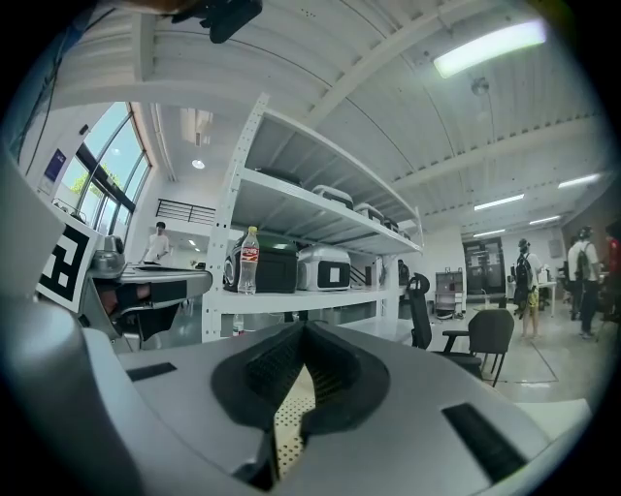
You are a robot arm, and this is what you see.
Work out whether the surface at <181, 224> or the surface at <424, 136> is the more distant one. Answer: surface at <181, 224>
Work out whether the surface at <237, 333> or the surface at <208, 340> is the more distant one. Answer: surface at <237, 333>
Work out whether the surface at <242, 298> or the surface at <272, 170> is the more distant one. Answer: surface at <272, 170>
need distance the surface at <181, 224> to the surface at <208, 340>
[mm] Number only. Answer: 6521
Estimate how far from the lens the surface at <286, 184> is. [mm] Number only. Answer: 530
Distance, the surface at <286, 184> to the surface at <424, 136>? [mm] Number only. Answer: 2209
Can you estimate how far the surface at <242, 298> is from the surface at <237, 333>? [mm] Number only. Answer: 580
